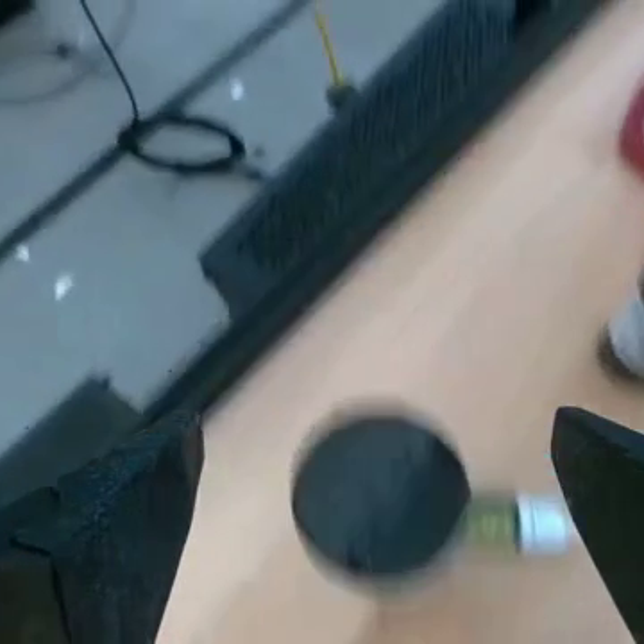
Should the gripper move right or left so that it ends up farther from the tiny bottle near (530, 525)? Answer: left
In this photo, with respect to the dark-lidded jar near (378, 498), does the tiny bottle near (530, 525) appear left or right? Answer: right
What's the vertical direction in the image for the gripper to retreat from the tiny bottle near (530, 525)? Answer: up
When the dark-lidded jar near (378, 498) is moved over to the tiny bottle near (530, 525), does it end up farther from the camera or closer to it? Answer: farther
